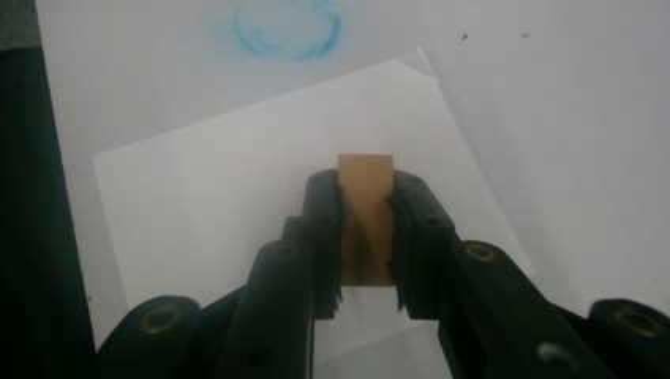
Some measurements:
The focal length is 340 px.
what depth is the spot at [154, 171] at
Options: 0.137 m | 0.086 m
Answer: 0.137 m
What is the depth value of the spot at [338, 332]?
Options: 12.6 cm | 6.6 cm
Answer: 12.6 cm
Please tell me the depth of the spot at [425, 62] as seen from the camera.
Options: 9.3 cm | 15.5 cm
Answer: 15.5 cm
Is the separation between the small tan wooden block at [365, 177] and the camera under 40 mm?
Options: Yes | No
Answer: No
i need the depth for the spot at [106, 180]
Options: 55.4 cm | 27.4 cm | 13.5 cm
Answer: 13.5 cm
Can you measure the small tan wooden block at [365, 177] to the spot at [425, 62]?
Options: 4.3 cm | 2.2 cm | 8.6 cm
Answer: 8.6 cm
